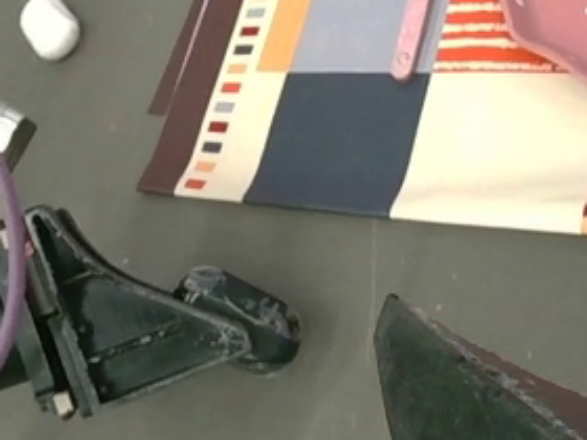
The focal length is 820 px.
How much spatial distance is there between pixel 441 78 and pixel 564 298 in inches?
5.46

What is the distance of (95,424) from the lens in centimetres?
47.5

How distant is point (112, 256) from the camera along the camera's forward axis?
1.704 ft

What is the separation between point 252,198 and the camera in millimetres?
485

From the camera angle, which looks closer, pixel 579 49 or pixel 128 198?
pixel 579 49

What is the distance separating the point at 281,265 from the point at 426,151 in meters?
0.098

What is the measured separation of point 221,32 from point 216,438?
268 millimetres

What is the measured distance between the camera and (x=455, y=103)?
45.3 cm

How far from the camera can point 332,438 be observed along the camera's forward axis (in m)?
0.411

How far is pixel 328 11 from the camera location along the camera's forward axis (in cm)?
51.7

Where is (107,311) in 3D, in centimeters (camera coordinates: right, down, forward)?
(-8.6, 4.3, 37.6)

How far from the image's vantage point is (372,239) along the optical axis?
17.49 inches

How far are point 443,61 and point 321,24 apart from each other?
0.288 ft

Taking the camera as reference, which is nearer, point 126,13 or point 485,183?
point 485,183

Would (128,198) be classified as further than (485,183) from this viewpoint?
Yes

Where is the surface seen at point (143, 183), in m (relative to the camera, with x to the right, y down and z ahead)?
(-0.098, -0.024, 0.528)

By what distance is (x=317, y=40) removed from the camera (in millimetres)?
512

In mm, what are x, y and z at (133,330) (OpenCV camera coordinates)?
(-75, 52, 379)

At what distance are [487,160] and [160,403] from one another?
0.719 ft

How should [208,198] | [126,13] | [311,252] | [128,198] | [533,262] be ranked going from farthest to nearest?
[126,13]
[128,198]
[208,198]
[311,252]
[533,262]

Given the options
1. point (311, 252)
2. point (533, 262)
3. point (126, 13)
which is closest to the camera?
point (533, 262)

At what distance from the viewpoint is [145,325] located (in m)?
0.380

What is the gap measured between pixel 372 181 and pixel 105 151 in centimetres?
20.0
